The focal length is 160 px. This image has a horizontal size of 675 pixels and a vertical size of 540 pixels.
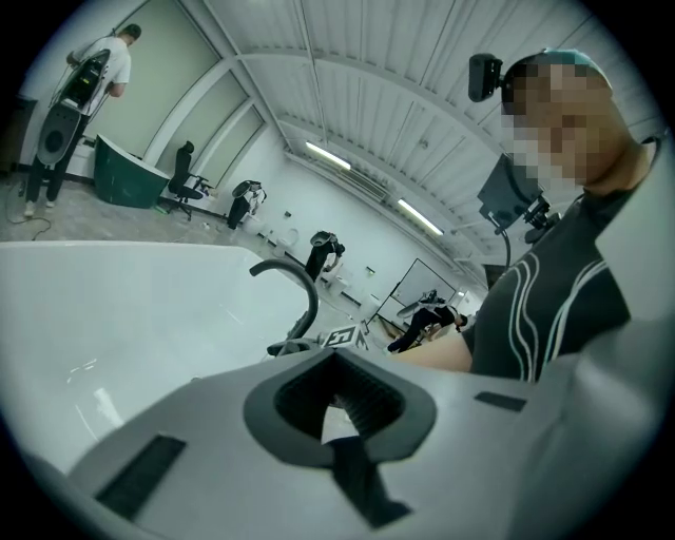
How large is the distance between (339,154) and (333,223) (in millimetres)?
1678

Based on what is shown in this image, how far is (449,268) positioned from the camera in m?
3.97

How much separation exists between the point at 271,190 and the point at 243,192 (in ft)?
4.71

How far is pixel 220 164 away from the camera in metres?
2.50

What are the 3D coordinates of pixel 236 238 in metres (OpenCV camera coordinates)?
(-1.950, -0.617, 2.841)

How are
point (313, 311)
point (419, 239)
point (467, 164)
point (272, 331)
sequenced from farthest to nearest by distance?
point (419, 239) → point (467, 164) → point (272, 331) → point (313, 311)

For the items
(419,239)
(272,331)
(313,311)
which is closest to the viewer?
(313,311)

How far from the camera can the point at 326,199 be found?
4023 mm

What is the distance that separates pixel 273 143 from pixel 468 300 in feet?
22.58

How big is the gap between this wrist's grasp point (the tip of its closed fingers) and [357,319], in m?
3.19

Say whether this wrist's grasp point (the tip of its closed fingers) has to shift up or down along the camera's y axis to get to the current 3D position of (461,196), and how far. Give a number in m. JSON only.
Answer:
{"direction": "up", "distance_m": 1.211}

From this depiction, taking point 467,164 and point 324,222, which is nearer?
point 467,164

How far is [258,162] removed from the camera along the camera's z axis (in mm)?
3219

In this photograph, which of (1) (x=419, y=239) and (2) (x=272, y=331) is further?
(1) (x=419, y=239)

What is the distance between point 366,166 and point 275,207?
261.9cm

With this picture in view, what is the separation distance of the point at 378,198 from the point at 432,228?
1.44m

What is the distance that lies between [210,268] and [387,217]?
13.300ft

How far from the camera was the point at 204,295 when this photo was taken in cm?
78.6

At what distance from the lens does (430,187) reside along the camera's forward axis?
2331mm

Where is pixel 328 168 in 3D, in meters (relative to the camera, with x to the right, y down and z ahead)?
(-0.163, -2.627, 3.686)

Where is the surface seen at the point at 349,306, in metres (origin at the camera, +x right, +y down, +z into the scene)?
(0.344, 0.855, 3.636)

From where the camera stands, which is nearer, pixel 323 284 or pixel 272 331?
pixel 272 331

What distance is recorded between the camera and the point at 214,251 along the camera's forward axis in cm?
77.6

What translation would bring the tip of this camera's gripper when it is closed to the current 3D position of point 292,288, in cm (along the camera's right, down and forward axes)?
(-29.8, 7.5, 95.5)

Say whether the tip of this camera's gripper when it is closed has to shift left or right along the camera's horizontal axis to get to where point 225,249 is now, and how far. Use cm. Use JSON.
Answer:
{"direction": "left", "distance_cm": 68.2}

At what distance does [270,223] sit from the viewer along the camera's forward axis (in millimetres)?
4161

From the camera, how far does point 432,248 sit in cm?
365.6
